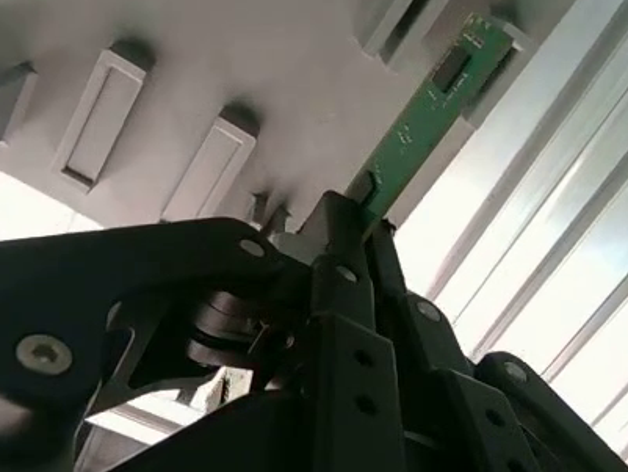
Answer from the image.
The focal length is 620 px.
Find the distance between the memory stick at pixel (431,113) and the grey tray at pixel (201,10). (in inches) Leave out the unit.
4.5
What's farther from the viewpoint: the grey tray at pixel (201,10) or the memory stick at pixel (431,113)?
grey tray
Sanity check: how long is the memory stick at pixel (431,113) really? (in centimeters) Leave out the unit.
5.5
